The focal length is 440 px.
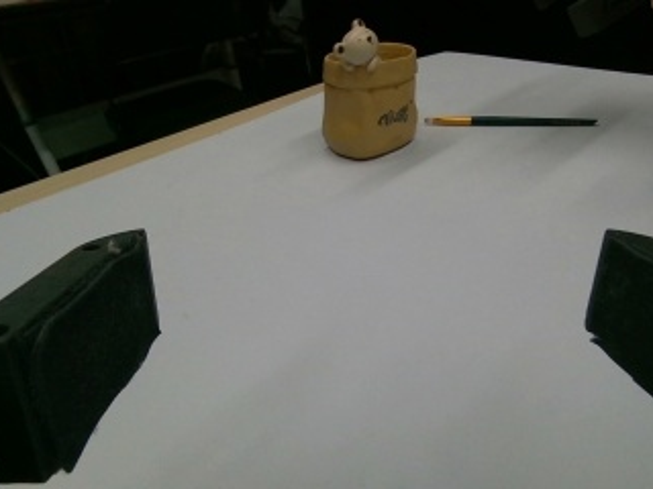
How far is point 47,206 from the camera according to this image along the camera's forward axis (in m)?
0.369

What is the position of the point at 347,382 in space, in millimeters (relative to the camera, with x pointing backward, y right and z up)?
(-197, 10, -62)

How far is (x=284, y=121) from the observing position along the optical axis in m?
0.481

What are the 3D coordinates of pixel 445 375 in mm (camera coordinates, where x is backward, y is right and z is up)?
(-195, 53, -58)

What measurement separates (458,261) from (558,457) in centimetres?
12.1

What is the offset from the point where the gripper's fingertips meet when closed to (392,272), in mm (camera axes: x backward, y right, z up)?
(-145, 25, -14)

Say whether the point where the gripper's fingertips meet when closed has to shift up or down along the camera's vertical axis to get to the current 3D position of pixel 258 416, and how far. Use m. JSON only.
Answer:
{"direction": "down", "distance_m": 0.071}

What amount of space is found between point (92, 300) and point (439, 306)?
0.614 ft

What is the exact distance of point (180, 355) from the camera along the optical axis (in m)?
0.221

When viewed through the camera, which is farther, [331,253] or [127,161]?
[127,161]

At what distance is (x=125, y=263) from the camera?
0.081m

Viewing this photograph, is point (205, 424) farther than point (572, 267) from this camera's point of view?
No

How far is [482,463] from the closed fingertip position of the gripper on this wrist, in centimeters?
10.4

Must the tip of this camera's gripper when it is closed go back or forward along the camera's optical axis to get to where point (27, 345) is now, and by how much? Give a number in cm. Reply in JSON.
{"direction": "back", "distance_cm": 5.2}

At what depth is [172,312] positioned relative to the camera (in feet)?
0.812

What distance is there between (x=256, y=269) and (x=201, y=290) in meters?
0.034

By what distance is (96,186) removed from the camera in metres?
0.391

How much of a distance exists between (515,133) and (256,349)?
316mm

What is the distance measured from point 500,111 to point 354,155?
0.181 m

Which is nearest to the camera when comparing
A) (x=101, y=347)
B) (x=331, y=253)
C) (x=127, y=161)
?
(x=101, y=347)

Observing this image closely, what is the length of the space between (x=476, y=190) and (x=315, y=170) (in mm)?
133

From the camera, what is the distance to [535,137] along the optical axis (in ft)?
1.273

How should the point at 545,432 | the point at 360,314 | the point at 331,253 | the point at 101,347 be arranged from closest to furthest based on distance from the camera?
the point at 101,347 → the point at 545,432 → the point at 360,314 → the point at 331,253

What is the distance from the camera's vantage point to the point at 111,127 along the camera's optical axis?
1199 millimetres

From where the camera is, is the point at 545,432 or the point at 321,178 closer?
the point at 545,432

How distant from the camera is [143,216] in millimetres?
340

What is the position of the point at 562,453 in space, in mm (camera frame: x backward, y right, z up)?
(-161, 88, -78)
